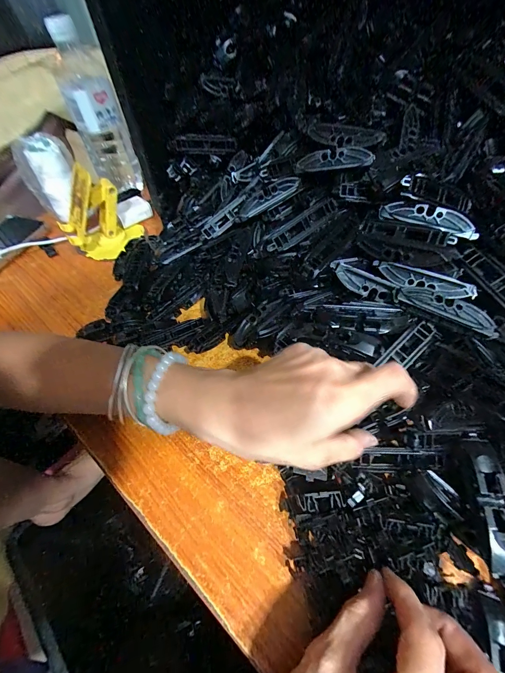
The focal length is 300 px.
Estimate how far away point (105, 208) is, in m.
0.36
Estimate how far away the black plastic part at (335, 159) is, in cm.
29.8
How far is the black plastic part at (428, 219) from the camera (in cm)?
26.2
